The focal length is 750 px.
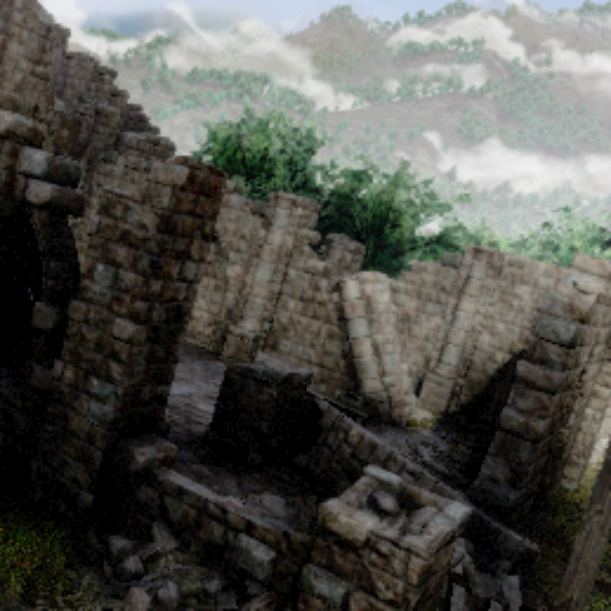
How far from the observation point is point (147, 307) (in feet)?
35.2

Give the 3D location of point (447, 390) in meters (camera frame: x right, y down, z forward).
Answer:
(4.75, 2.96, 27.93)

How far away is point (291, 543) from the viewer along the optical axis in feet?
32.2

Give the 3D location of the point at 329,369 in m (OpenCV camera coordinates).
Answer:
(0.62, 2.06, 25.21)

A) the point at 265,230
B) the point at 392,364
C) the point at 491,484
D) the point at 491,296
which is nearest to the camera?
the point at 491,484

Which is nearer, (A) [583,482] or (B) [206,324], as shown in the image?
(A) [583,482]

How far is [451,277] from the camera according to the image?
94.4 feet

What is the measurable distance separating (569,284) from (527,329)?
11120 millimetres

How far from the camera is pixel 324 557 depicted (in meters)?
9.32

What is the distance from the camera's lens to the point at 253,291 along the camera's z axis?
2579cm

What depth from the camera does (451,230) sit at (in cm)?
3411

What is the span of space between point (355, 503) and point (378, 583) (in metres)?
1.01

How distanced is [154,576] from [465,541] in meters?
6.00

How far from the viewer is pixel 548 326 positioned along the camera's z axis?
15.5 metres

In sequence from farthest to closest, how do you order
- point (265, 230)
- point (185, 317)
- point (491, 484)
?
point (265, 230)
point (491, 484)
point (185, 317)

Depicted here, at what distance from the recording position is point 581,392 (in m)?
19.3

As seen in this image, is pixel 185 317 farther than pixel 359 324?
No

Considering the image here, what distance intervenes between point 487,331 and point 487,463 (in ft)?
43.8

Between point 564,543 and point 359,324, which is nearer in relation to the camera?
point 564,543

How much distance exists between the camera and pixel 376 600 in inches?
355

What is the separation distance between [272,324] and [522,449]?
1204cm

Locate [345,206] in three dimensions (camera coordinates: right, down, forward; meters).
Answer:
(1.64, -4.60, 35.70)

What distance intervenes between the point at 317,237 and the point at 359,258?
17.2 feet
